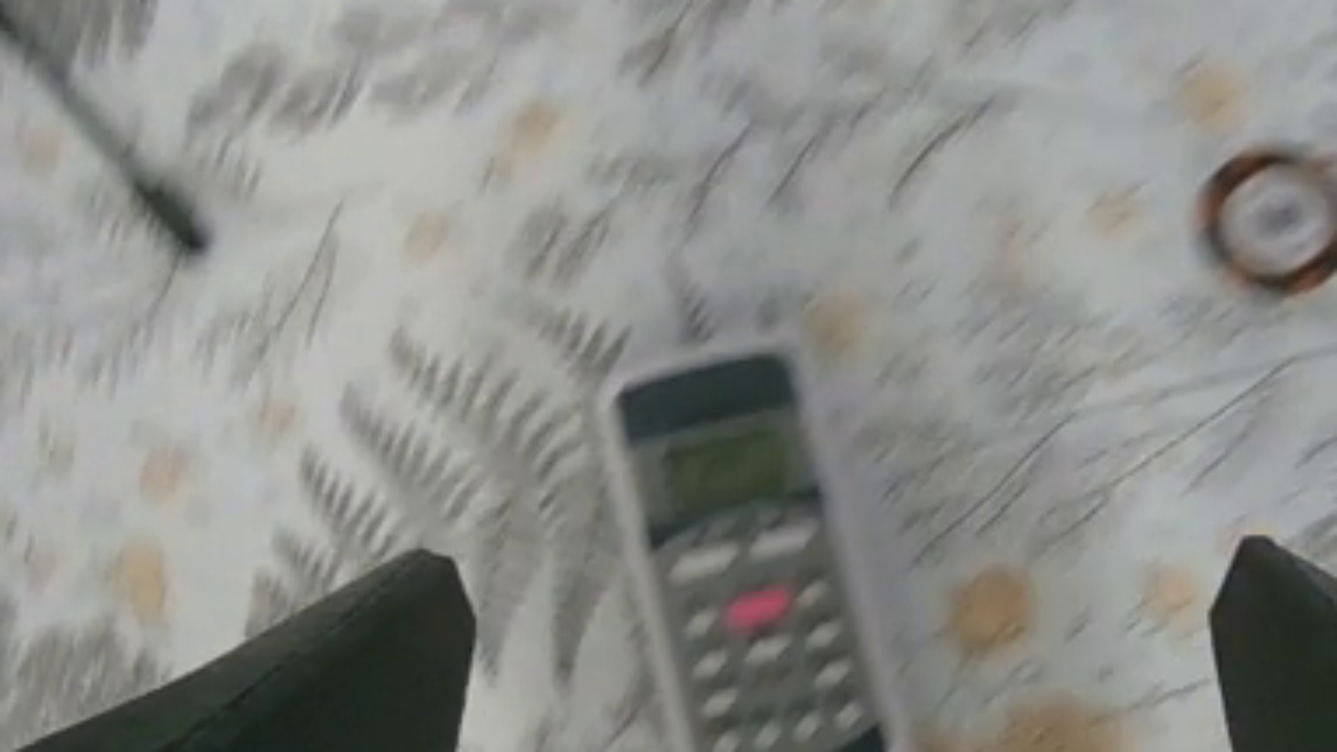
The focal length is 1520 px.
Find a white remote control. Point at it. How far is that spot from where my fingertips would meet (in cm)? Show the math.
Where the fingertips would meet: pixel (839, 585), depth ≈ 14.9 cm
White remote control: pixel (726, 470), depth ≈ 36.1 cm
Forward = object depth − fingertip depth = 36.1 − 14.9 = 21.2 cm
Right of the fingertips ≈ -2.8 cm
Down from the fingertips ≈ -0.1 cm
Total distance = √(forward² + right² + down²) = √(21.2² + (-2.8)² + (-0.1)²) = 21.4 cm
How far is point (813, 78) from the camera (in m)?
0.401
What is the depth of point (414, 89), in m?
0.402
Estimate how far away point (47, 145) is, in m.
0.400
